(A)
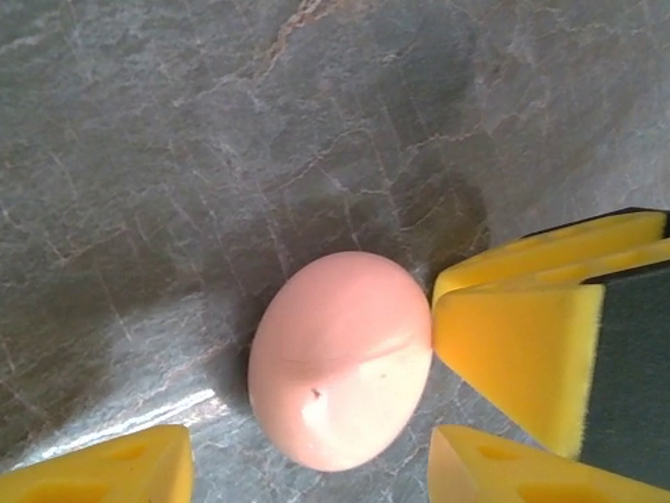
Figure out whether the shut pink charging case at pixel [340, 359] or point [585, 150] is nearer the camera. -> the shut pink charging case at pixel [340, 359]
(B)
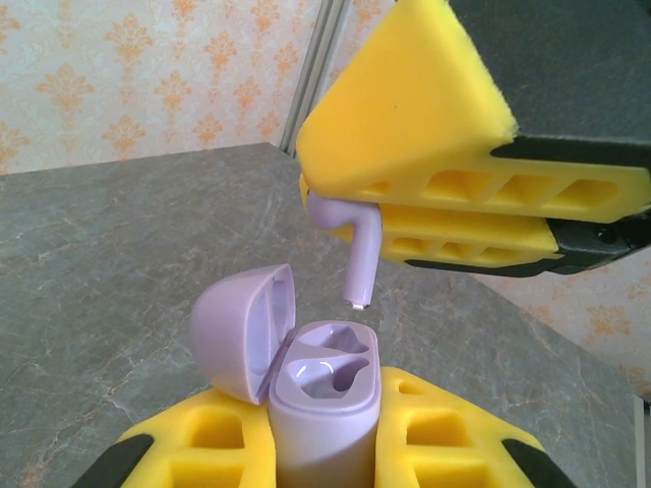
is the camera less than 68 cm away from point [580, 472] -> yes
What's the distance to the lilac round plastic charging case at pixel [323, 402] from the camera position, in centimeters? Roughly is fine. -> ~7 cm
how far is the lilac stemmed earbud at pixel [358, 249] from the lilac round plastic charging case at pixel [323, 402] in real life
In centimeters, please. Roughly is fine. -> ~3 cm
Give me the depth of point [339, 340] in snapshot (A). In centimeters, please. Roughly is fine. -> ~11 cm
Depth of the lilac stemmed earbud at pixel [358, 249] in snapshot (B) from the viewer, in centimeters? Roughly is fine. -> ~9 cm
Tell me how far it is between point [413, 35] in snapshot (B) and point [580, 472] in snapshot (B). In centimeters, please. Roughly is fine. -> ~47 cm
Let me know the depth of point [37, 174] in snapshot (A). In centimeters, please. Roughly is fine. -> ~9 cm
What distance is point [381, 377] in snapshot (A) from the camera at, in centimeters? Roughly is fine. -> ~12 cm
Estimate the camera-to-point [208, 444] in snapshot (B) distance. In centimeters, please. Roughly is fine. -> ~7 cm
